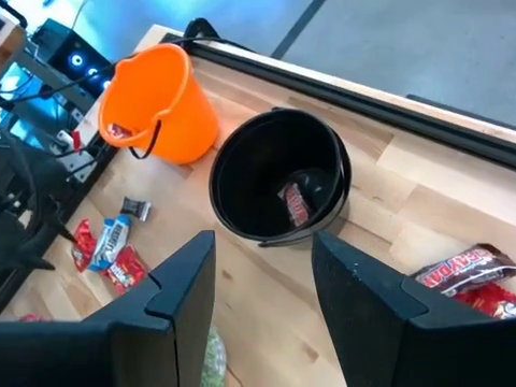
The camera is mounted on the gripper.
Query: The dark brown candy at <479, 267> is fixed in place; which horizontal direction should the black bucket at <283, 152> be shifted to reach it? Answer in JSON.
Result: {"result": "right"}
Query: If the gripper moves 68 centimeters forward, will its fingertips overshoot the black bucket at <283, 152>? Answer in JSON.
Result: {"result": true}
Query: With respect to the image's vertical axis, is the black bucket at <283, 152> displaced down or up from the dark brown candy? Answer in JSON.
Result: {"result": "up"}
